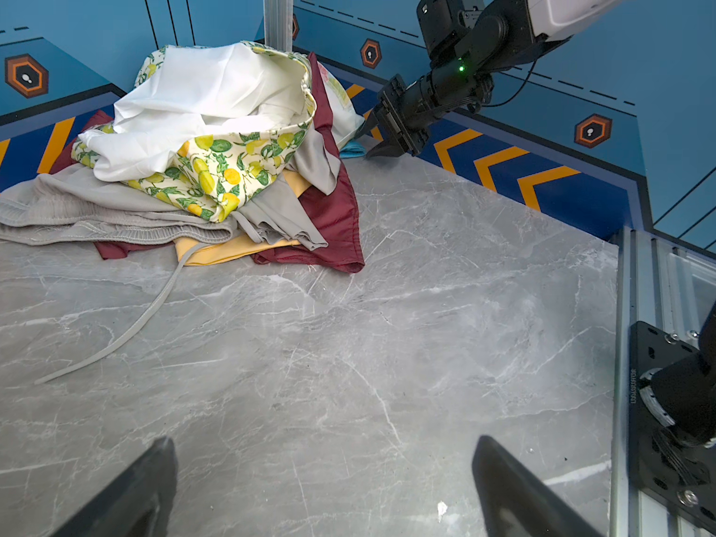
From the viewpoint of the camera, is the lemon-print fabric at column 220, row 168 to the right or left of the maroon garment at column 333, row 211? left
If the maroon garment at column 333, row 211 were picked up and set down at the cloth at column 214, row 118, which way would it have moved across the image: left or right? left
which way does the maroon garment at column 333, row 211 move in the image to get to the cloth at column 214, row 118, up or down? up
